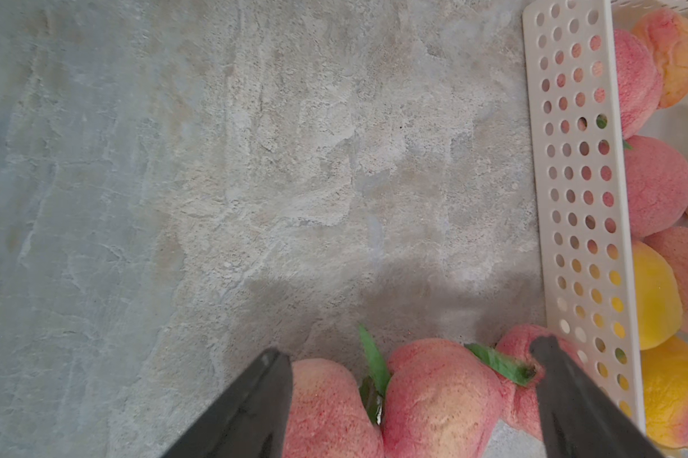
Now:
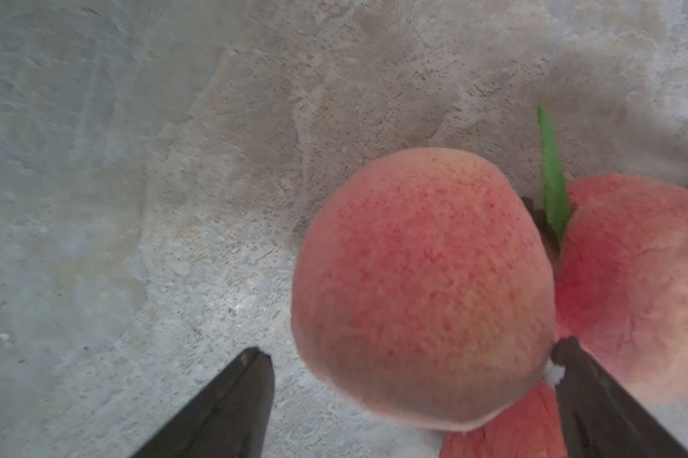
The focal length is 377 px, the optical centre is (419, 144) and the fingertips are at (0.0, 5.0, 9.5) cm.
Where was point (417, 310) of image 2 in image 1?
out of view
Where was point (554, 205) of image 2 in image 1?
[378, 377]
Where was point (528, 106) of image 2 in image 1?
[365, 304]
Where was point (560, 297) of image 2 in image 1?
[385, 439]
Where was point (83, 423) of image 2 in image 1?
out of view
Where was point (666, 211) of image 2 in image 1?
[426, 375]
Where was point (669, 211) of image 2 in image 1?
[428, 374]
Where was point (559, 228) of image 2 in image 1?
[383, 391]
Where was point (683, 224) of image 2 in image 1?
[433, 382]
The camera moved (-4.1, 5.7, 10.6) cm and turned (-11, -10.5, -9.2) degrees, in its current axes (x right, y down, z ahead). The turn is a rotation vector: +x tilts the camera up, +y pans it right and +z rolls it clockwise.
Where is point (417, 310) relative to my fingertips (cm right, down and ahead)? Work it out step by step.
In image 1: out of view, so can't triangulate
Depth ≈ 7.6 cm
Right of the camera ≈ 0.0 cm
Down from the camera ≈ 3.1 cm
From the fingertips = (right, down, depth) − fingertips = (0.0, 3.1, 7.6) − (0.0, 5.0, 9.5) = (0.0, -1.9, -1.9) cm
Between the fingers? no
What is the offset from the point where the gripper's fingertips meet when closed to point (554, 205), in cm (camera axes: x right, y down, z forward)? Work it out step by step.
In image 1: (378, 377)
Lens distortion: small
Corrected for the turn = (378, 377) rotated by (11, 10.5, 9.2) degrees = (420, 282)
Shift in x = 420 − 554 = -134 px
Pixels from centre = 420 − 419 = 1 px
Depth = (focal length × move right − pixels from centre × move ahead) / shift = (377 × (-4.1) − 1 × 10.6) / (-134) = (-1545.7 − 10.6) / (-134) = -1556.3 / (-134) = 11.6 cm
Right of the camera = (x − centre x) × depth / focal length = (554 − 419) × 11.6 / 377 = 4.2 cm
Down from the camera = (y − centre y) × depth / focal length = (205 − 144) × 11.6 / 377 = 1.9 cm
From the fingertips = (right, down, depth) − fingertips = (4.2, 1.9, 11.6) − (0.0, 5.0, 9.5) = (4.2, -3.1, 2.1) cm
Between the fingers? no
